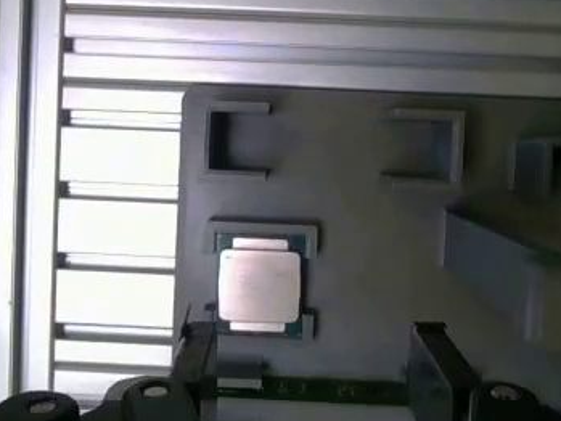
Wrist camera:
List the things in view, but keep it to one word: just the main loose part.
CPU
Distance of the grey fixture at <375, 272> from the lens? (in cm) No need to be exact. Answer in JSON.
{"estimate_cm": 35}
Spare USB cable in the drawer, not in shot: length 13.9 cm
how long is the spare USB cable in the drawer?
The spare USB cable is 13.9 cm long.
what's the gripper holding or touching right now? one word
Unclear
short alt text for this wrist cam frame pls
CPU in a grey fixture, gripper open
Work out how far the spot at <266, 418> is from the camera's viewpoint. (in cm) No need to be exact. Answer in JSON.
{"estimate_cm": 36}
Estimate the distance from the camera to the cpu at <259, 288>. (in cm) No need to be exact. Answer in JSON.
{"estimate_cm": 33}
